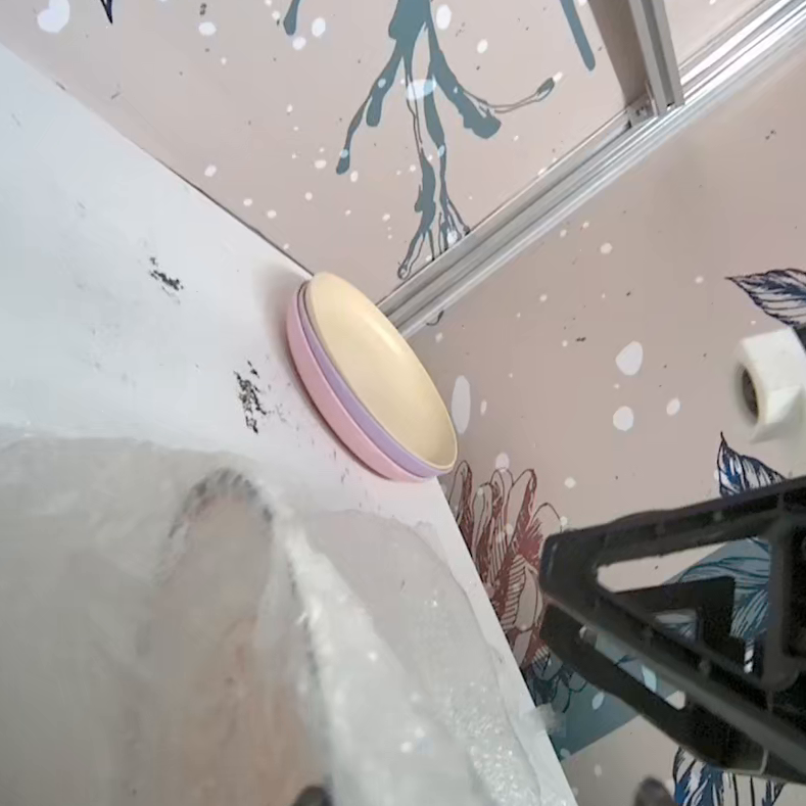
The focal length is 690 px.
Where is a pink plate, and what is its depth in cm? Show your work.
Location: (311, 376)
Opposite edges: (285, 319), (393, 479)
Apparent size = √((393 − 285)² + (479 − 319)²) = 193 px
Physical size ≈ 14.9 cm
Distance = focal length × physical size / apparent size = 690 × 14.9 / 193 = 53.3 cm
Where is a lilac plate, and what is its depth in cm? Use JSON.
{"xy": [367, 426], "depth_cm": 53.0}
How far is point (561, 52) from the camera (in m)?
0.69
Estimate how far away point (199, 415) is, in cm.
41.0
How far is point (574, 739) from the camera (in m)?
0.67
